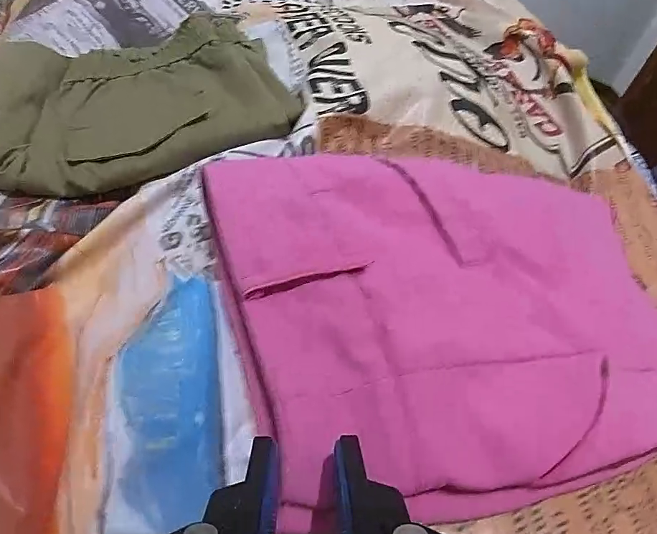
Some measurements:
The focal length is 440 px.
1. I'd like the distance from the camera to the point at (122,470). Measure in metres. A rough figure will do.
0.14 metres.
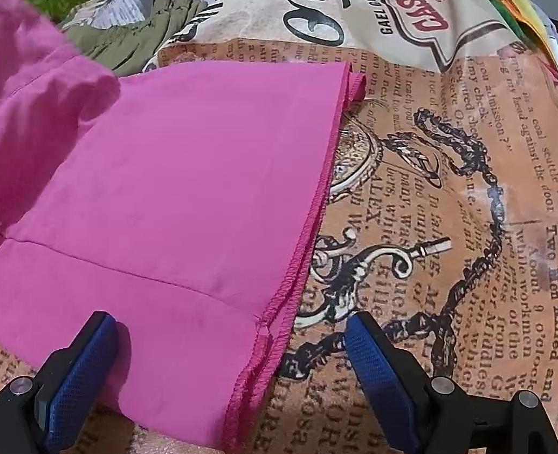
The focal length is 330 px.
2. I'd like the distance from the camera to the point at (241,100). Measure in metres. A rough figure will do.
0.19 metres.
